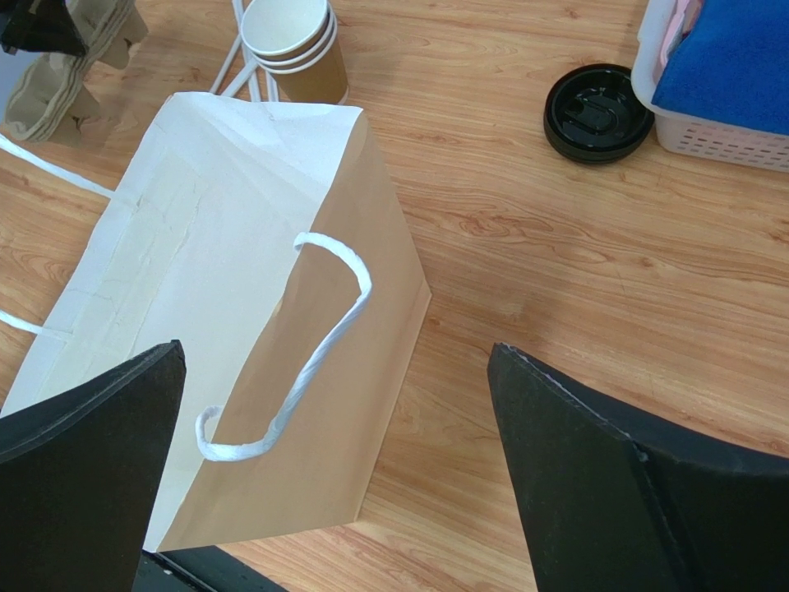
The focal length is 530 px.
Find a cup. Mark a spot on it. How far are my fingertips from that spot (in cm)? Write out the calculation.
Where the fingertips would meet: pixel (333, 355), depth ~ 14.9 cm
Cup: pixel (289, 27), depth ~ 48.7 cm
Ahead = object depth - fingertip depth = 48.7 - 14.9 = 33.8 cm
Right of the fingertips ~ -4.2 cm
Down from the fingertips ~ -26.3 cm
Distance = sqrt(ahead**2 + right**2 + down**2) = sqrt(33.8**2 + (-4.2)**2 + (-26.3)**2) = 43.0 cm
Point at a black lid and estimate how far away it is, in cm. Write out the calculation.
Pixel: (596, 117)
Opposite edges: (571, 71), (617, 159)
Size in pixels = sqrt((617 - 571)**2 + (159 - 71)**2) = 99 px
True size ~ 9.2 cm
Distance from the camera = focal length * true size / size in pixels = 530 * 9.2 / 99 = 49.3 cm
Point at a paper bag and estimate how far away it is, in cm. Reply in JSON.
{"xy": [195, 253], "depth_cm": 33.5}
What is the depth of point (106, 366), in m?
0.30
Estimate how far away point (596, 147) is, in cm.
45.6
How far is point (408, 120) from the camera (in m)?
0.56
